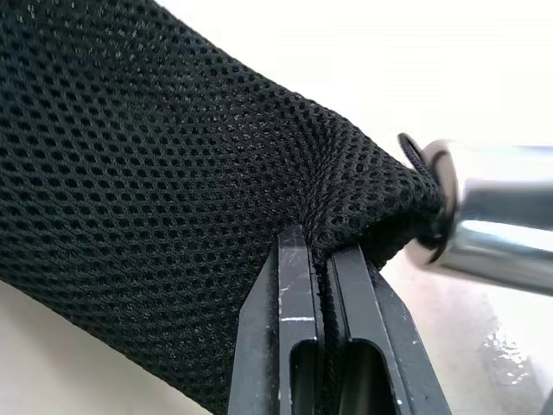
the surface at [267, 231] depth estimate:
10 cm
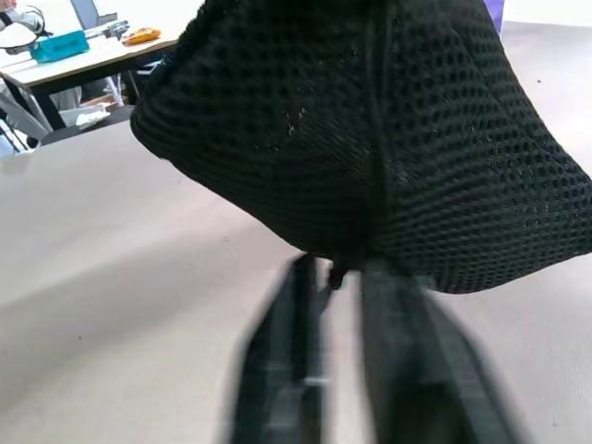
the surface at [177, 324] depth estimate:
20 cm
